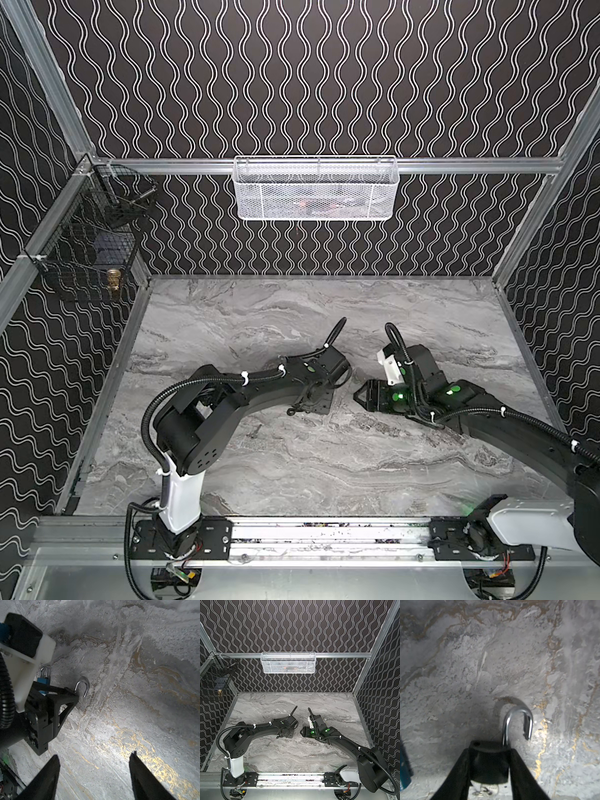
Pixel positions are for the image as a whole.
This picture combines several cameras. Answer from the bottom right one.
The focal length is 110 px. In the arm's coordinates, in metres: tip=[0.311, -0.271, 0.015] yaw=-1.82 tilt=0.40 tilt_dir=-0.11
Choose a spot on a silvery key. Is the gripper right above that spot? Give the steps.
Silvery key: at (485, 789)
Where the gripper would land: (489, 758)
Offset right in the image ≈ -0.005 m
Offset up in the image ≈ -0.034 m
Image right, in the arm's axes = (cos(yaw), sin(yaw)) = (cos(-1.82), sin(-1.82)) = (-0.247, -0.969)
Image up, in the arm's axes = (-sin(yaw), cos(yaw)) = (0.969, -0.247)
Move = offset right × image right + offset up × image up = -0.005 × (-0.247, -0.969) + (-0.034) × (0.969, -0.247) = (-0.032, 0.013) m
New position = tip + move = (0.311, -0.271) + (-0.032, 0.013) = (0.279, -0.258) m
Length of the move = √((-0.032)² + 0.013²) = 0.035 m
Lined up (within 0.02 m)? 0.035 ≥ 0.02, so no
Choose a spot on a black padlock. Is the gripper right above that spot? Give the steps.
Black padlock: at (489, 764)
Where the gripper would land: (489, 758)
Offset right in the image ≈ 0.000 m
Offset up in the image ≈ 0.002 m
Image right, in the arm's axes = (cos(yaw), sin(yaw)) = (cos(-1.82), sin(-1.82)) = (-0.247, -0.969)
Image up, in the arm's axes = (-sin(yaw), cos(yaw)) = (0.969, -0.247)
Move = offset right × image right + offset up × image up = 0.000 × (-0.247, -0.969) + 0.002 × (0.969, -0.247) = (0.002, 0.000) m
New position = tip + move = (0.311, -0.271) + (0.002, 0.000) = (0.313, -0.271) m
Length of the move = √(0.002² + 0.000²) = 0.002 m
Lined up (within 0.02 m)? 0.002 < 0.02, so yes
